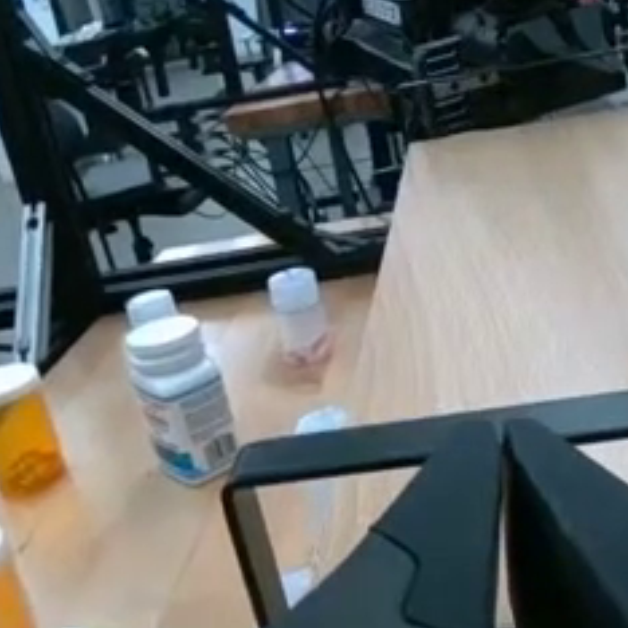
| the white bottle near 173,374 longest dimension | 4 inches |
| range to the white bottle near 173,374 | 18 inches |
